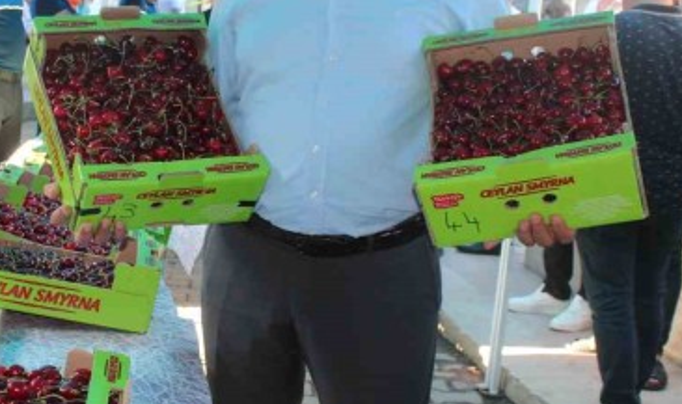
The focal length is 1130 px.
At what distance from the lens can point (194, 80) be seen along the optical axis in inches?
110

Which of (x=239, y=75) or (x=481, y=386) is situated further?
(x=481, y=386)

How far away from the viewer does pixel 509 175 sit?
2563 millimetres

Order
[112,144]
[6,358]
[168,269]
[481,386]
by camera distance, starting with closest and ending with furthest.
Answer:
1. [112,144]
2. [6,358]
3. [481,386]
4. [168,269]

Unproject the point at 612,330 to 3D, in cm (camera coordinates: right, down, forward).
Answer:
(113, 54, 492)

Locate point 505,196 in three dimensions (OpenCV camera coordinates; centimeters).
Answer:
(37, -1, 259)

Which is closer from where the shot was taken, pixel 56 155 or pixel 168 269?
pixel 56 155

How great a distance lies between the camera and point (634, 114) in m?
5.00

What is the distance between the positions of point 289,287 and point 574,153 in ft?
2.34

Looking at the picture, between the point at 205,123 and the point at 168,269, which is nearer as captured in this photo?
the point at 205,123

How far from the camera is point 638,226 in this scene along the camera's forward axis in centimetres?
496

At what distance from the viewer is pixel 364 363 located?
8.72 feet

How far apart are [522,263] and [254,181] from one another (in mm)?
6525

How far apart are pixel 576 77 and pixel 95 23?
1.18 metres

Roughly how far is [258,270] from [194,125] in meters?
0.38

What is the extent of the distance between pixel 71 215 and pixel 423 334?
2.85ft

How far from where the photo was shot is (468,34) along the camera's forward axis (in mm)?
2568

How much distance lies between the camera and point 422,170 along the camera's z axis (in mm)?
2518

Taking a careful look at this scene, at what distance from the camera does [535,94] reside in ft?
8.91

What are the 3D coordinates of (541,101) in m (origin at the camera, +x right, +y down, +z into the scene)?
(0.47, -0.24, 2.72)

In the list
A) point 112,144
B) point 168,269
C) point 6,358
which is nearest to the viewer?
point 112,144

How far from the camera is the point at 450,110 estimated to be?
2625 mm

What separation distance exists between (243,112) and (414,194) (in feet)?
1.55
